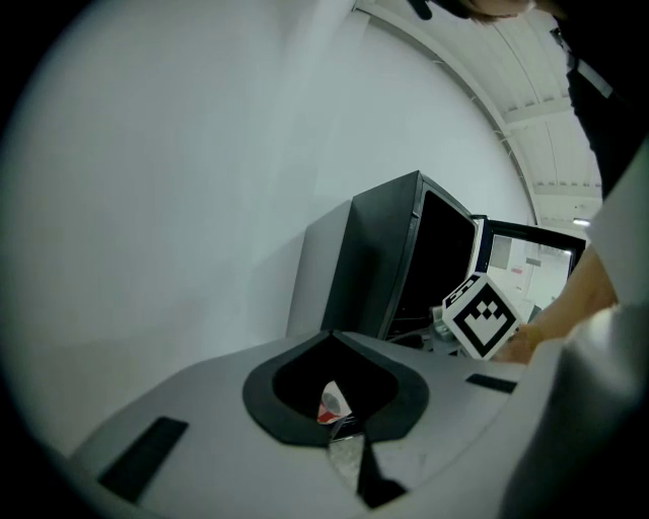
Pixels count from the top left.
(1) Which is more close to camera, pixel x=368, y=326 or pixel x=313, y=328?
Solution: Pixel x=368, y=326
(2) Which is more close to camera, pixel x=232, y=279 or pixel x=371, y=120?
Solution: Pixel x=232, y=279
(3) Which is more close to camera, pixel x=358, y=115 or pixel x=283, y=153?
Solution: Pixel x=283, y=153
